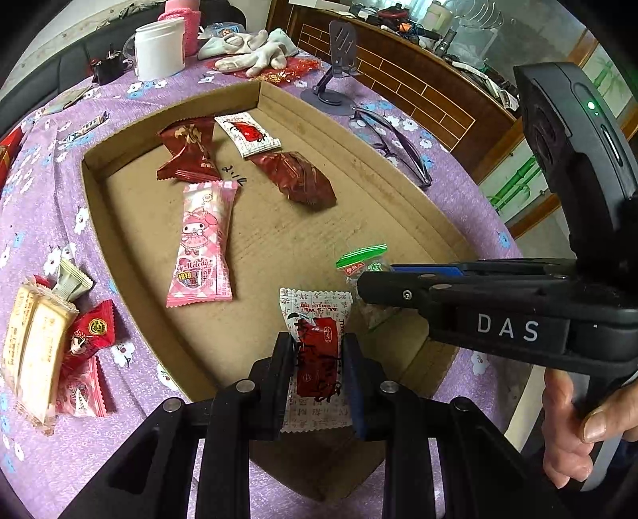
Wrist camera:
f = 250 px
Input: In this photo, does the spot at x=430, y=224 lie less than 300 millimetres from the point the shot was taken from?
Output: yes
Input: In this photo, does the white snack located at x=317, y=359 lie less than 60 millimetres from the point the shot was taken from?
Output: no
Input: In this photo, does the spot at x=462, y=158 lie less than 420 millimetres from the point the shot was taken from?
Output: no
